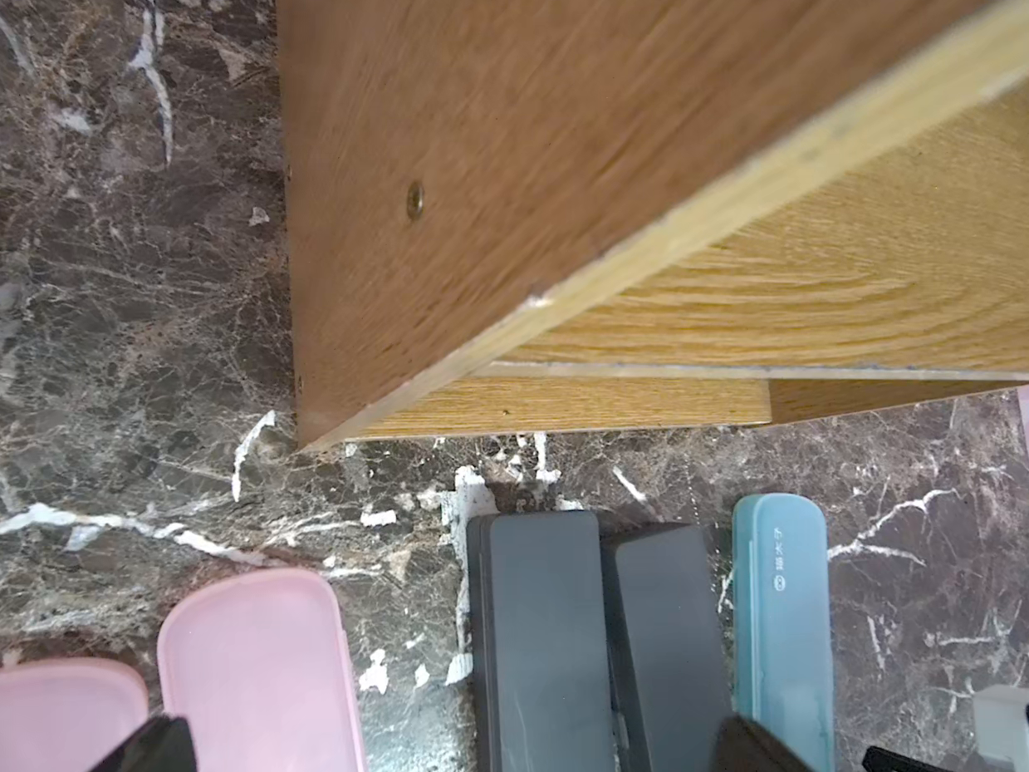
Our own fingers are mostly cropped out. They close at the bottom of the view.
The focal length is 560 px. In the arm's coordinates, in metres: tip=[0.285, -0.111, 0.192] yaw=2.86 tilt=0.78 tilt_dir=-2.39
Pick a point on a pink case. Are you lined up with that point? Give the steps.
Pink case: pixel (255, 666)
Where the gripper would land if it went straight down: (283, 624)
Error right in the image ≈ -0.010 m
Error up in the image ≈ -0.015 m
Image right, in the arm's axes = (cos(yaw), sin(yaw)) = (cos(2.86), sin(2.86)) = (-0.961, 0.278)
Image up, in the arm's axes = (-sin(yaw), cos(yaw)) = (-0.278, -0.961)
Move = error right × image right + error up × image up = -0.010 × (-0.961, 0.278) + (-0.015) × (-0.278, -0.961) = (0.014, 0.012) m
Goal = tip + move = (0.285, -0.111) + (0.014, 0.012) = (0.299, -0.099) m
Length of the move = √(0.014² + 0.012²) = 0.018 m
Lined up (within 0.02 m)? 0.018 < 0.02, so yes
